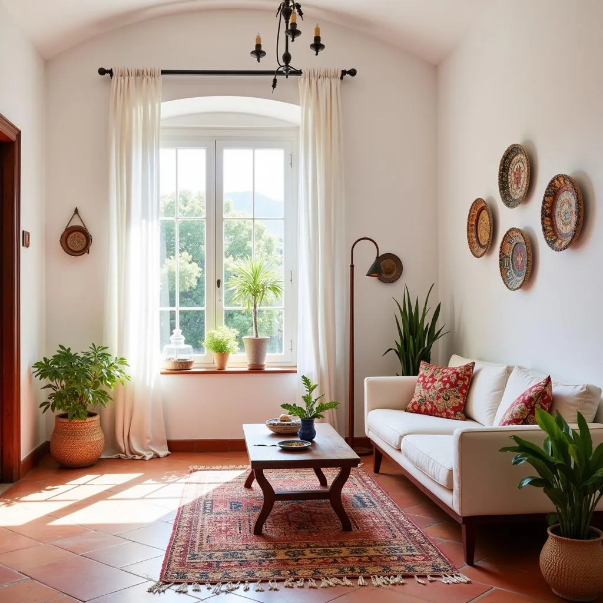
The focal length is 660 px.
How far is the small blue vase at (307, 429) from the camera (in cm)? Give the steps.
Endpoints: (307, 418), (307, 441)
Actual size ≈ 12.8 cm
Size in pixels = 441 − 418 = 23 px
Distance = focal length × actual size / size in pixels = 660 × 12.8 / 23 = 367.3 cm
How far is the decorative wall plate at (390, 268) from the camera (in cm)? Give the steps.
Endpoints: (390, 252), (390, 284)
Actual size ≈ 25.8 cm
Size in pixels = 284 − 252 = 32 px
Distance = focal length × actual size / size in pixels = 660 × 25.8 / 32 = 532.1 cm
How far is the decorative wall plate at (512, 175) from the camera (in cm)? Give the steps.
Endpoints: (514, 143), (514, 208)
Actual size ≈ 40.3 cm
Size in pixels = 208 − 143 = 65 px
Distance = focal length × actual size / size in pixels = 660 × 40.3 / 65 = 409.2 cm
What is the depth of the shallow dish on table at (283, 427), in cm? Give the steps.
Endpoints: (265, 425), (299, 426)
Actual size ≈ 19.9 cm
Size in pixels = √((299 − 265)² + (426 − 425)²) = 34 px
Distance = focal length × actual size / size in pixels = 660 × 19.9 / 34 = 386.3 cm
